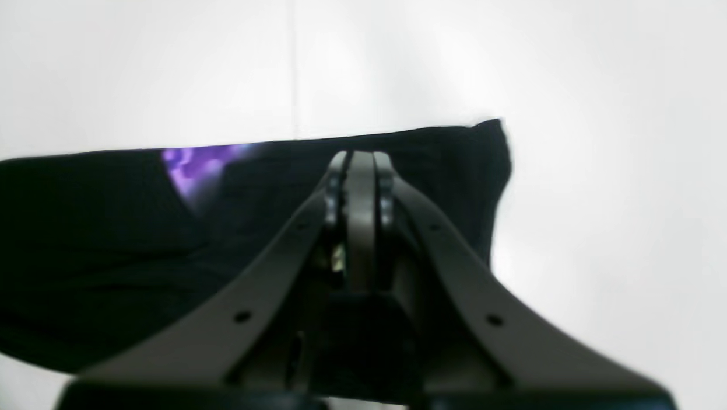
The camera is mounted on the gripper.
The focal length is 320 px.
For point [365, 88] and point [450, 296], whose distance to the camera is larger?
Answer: point [365, 88]
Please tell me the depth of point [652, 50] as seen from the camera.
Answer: 24.5 centimeters
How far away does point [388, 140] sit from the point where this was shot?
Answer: 25.0 centimeters
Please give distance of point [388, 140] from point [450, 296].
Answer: 19.9 centimeters
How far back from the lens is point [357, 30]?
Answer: 25.5 centimeters
